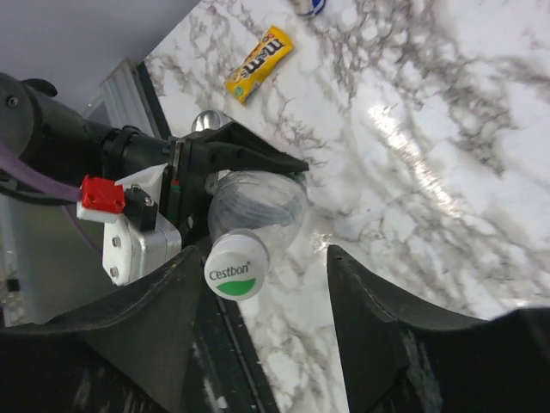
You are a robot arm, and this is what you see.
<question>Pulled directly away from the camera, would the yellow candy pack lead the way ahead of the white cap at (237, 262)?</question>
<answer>yes</answer>
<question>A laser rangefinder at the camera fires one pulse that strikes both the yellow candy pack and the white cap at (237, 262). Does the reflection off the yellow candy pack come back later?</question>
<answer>yes</answer>
